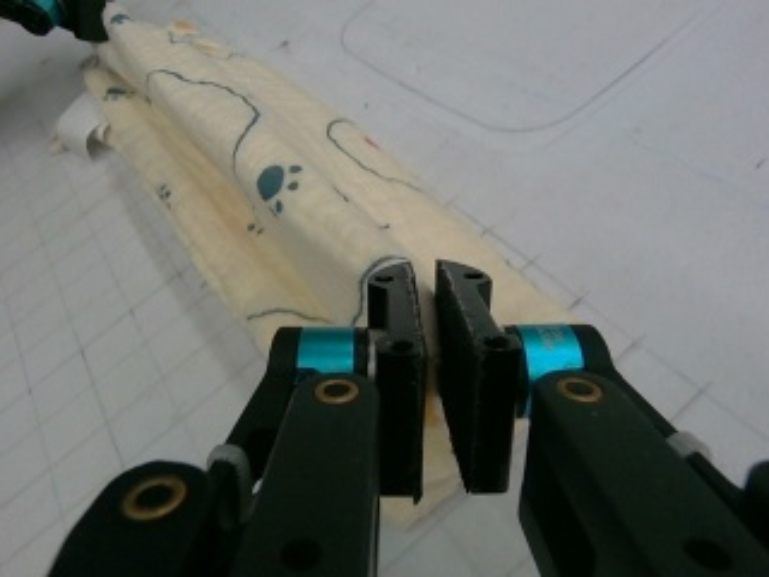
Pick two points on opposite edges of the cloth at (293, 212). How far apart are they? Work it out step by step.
Real size ≈ 8.8 cm
Edge pixels: (220, 295), (364, 134)
Apparent size = √((364 − 220)² + (295 − 134)²) = 216 px
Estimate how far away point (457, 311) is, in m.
0.086
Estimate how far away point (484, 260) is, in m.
0.160
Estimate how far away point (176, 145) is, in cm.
23.8
